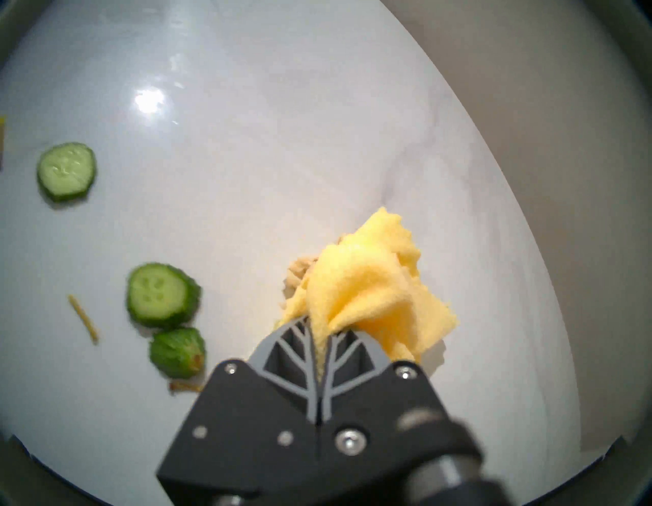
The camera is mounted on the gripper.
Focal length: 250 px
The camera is 11.7 centimetres above the table.
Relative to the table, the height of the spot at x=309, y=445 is 6.6 centimetres.
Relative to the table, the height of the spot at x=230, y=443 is 5.5 centimetres.
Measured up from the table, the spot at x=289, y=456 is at 6.5 centimetres.
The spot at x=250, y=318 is 0.0 centimetres above the table.
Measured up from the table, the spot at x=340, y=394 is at 5.8 centimetres.
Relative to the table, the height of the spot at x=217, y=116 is 0.0 centimetres.
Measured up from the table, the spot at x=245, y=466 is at 6.1 centimetres.
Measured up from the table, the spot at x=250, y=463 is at 6.1 centimetres.
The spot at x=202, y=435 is 5.0 centimetres above the table.
